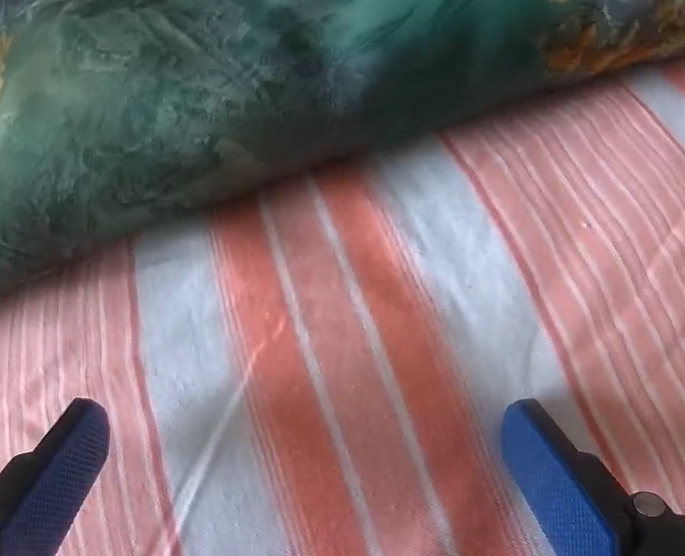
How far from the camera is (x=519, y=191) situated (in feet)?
0.512

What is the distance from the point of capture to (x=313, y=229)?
161 millimetres

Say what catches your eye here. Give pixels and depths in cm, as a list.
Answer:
- striped bed (383,376): 13.4 cm

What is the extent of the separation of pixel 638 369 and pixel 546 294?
39 millimetres

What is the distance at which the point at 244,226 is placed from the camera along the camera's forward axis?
16.5 centimetres

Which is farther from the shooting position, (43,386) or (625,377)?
(43,386)

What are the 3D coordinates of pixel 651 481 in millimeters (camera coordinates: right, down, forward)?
(90, 58, 106)

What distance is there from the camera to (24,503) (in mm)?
65

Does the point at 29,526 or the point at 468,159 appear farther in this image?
the point at 468,159

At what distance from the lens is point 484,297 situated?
14.1 centimetres

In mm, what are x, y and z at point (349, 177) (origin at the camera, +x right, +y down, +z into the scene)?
(3, -36, 169)

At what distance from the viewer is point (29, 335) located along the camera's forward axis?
0.510ft

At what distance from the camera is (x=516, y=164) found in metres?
0.162

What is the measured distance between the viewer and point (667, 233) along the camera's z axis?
0.140 meters

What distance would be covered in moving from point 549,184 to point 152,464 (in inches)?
6.33

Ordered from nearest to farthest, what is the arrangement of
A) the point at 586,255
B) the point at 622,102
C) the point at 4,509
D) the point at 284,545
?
the point at 4,509
the point at 284,545
the point at 586,255
the point at 622,102

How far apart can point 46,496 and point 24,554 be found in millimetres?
15
